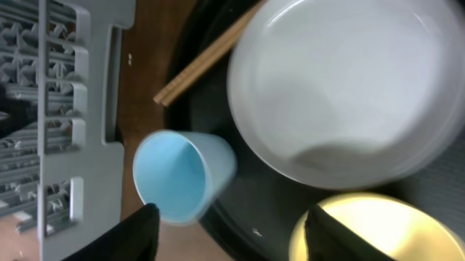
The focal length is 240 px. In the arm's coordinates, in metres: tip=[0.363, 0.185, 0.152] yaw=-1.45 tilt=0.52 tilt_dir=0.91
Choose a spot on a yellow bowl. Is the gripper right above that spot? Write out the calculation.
Yellow bowl: pixel (409, 235)
Where the gripper would land: (289, 155)
Gap right in the picture ≈ 0.103 m
Gap up in the picture ≈ -0.063 m
Picture right, in the arm's axes = (cos(yaw), sin(yaw)) = (cos(-1.45), sin(-1.45)) = (0.121, -0.993)
Picture up, in the arm's axes = (-sin(yaw), cos(yaw)) = (0.993, 0.121)
Move = gap right × picture right + gap up × picture up = 0.103 × (0.121, -0.993) + (-0.063) × (0.993, 0.121) = (-0.050, -0.110) m
Target = tip + move = (0.363, 0.185) + (-0.050, -0.110) = (0.313, 0.075) m
Length of the move = √((-0.050)² + (-0.110)²) = 0.121 m
Lined up (within 0.02 m)? 0.121 ≥ 0.02, so no
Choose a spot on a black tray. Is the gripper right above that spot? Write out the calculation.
Black tray: pixel (251, 217)
Where the gripper would land: (289, 155)
Gap right in the picture ≈ -0.041 m
Gap up in the picture ≈ -0.075 m
Picture right, in the arm's axes = (cos(yaw), sin(yaw)) = (cos(-1.45), sin(-1.45)) = (0.121, -0.993)
Picture up, in the arm's axes = (-sin(yaw), cos(yaw)) = (0.993, 0.121)
Move = gap right × picture right + gap up × picture up = -0.041 × (0.121, -0.993) + (-0.075) × (0.993, 0.121) = (-0.079, 0.032) m
Target = tip + move = (0.363, 0.185) + (-0.079, 0.032) = (0.284, 0.217) m
Length of the move = √((-0.079)² + 0.032²) = 0.085 m
Lined up (within 0.02 m)? 0.085 ≥ 0.02, so no
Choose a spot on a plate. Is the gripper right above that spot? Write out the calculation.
Plate: pixel (346, 79)
Where the gripper would land: (289, 155)
Gap right in the picture ≈ 0.049 m
Gap up in the picture ≈ 0.073 m
Picture right, in the arm's axes = (cos(yaw), sin(yaw)) = (cos(-1.45), sin(-1.45)) = (0.121, -0.993)
Picture up, in the arm's axes = (-sin(yaw), cos(yaw)) = (0.993, 0.121)
Move = gap right × picture right + gap up × picture up = 0.049 × (0.121, -0.993) + 0.073 × (0.993, 0.121) = (0.078, -0.040) m
Target = tip + move = (0.363, 0.185) + (0.078, -0.040) = (0.441, 0.145) m
Length of the move = √(0.078² + (-0.040)²) = 0.088 m
Lined up (within 0.02 m)? 0.088 ≥ 0.02, so no
